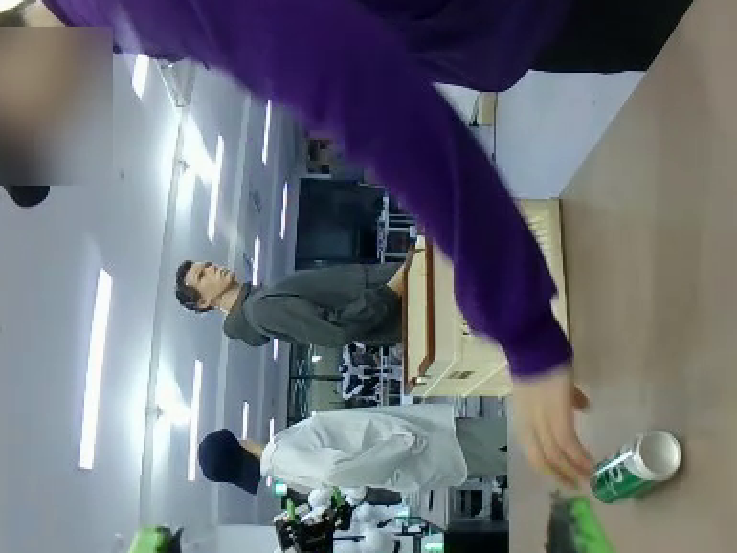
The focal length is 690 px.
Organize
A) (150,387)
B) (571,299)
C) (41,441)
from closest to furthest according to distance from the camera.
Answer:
(571,299)
(41,441)
(150,387)

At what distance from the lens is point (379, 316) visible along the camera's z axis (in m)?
2.205

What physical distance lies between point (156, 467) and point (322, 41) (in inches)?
145.83

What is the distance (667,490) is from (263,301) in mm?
1749

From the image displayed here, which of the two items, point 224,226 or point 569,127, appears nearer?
point 569,127

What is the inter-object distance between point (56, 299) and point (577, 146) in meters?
2.262

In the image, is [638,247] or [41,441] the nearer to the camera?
[638,247]

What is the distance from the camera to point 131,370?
353.0 centimetres

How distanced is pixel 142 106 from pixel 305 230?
1.893 metres

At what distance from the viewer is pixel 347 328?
221.0 centimetres

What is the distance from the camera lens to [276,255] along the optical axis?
17.315 feet

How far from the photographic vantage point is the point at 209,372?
4.759 m

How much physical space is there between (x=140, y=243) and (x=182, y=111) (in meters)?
1.082

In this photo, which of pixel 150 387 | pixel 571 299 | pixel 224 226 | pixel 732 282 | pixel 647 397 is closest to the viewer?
pixel 732 282

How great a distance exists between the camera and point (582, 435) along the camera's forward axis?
0.881 metres

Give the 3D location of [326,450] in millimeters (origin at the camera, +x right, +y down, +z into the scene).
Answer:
(-121, 496, 1941)

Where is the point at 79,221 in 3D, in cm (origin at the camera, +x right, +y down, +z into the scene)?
(-133.5, -27.4, 303.2)

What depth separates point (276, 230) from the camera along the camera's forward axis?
17.275 ft

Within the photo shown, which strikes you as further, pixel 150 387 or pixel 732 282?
pixel 150 387

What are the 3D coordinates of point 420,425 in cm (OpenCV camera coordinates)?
(15.2, 43.7, 200.6)

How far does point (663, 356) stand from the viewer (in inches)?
25.90

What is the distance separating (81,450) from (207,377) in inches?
70.76

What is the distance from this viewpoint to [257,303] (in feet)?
7.367
